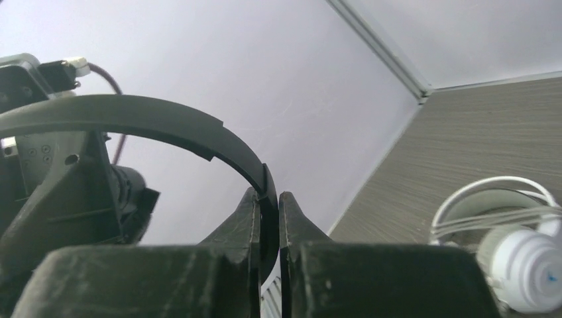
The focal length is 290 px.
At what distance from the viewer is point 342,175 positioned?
884mm

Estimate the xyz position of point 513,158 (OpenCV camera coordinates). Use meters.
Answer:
(0.425, -0.008, 0.511)

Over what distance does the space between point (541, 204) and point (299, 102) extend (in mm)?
567

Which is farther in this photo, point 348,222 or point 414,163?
point 348,222

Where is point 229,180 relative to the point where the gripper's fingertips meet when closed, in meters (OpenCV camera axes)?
(-0.129, 0.032, 0.642)

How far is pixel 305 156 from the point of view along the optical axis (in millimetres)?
842

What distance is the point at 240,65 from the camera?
0.753 meters

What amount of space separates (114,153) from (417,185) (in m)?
0.728

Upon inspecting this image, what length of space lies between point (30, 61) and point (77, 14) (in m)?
0.559

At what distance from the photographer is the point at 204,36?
0.719 metres

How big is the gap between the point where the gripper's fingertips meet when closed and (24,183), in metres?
0.193

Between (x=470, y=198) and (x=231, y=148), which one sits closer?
(x=231, y=148)

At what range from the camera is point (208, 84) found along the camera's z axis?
2.423ft

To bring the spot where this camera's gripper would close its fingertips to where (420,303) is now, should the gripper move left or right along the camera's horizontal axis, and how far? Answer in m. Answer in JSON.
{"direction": "right", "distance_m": 0.018}

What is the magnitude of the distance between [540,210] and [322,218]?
56.4 centimetres

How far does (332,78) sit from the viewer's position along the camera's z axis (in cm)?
82.9

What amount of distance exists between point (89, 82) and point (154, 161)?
9.02 inches

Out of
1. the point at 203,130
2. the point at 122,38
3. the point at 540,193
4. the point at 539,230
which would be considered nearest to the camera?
the point at 203,130

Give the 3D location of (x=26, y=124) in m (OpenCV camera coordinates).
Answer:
(-0.081, -0.012, 0.091)

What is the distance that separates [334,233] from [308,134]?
0.943ft

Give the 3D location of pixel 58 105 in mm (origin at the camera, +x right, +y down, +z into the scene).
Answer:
(-75, -20, 97)

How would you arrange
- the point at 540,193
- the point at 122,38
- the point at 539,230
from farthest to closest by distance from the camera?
the point at 122,38 → the point at 540,193 → the point at 539,230

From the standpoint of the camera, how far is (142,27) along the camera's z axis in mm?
678

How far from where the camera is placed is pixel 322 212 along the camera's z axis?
88.3 centimetres

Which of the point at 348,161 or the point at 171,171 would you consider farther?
the point at 348,161

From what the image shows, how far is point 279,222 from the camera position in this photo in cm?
9.8

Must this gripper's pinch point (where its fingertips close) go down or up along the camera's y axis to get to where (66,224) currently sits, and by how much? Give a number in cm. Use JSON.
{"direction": "down", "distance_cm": 2.1}
